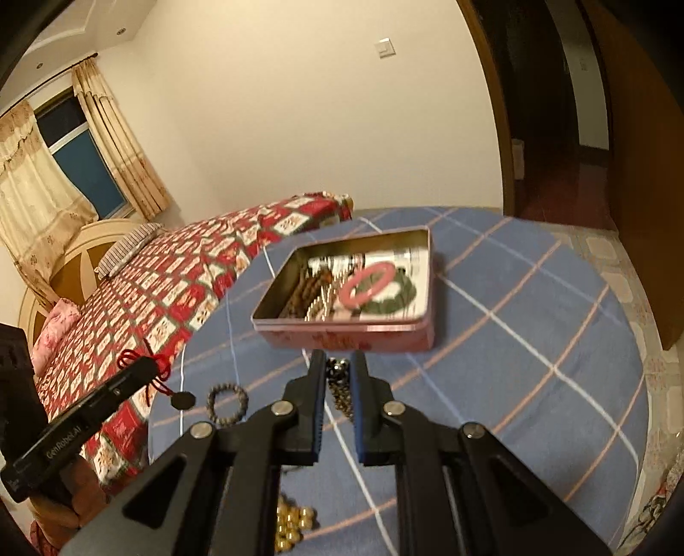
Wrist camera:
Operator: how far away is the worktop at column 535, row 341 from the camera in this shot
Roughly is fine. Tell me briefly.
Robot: 181 millimeters.
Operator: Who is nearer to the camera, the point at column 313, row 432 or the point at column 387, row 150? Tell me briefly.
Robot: The nearer one is the point at column 313, row 432.
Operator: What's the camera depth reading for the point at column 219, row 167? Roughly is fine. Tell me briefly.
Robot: 1855 millimeters.
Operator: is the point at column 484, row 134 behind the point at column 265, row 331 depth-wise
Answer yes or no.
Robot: Yes
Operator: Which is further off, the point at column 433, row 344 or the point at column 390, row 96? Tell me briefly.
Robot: That would be the point at column 390, row 96.
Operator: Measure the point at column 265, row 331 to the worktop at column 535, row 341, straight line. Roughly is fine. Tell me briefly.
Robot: About 279 millimeters apart.
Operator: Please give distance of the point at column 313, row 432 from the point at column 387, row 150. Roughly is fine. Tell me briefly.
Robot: They're about 1458 millimeters apart.
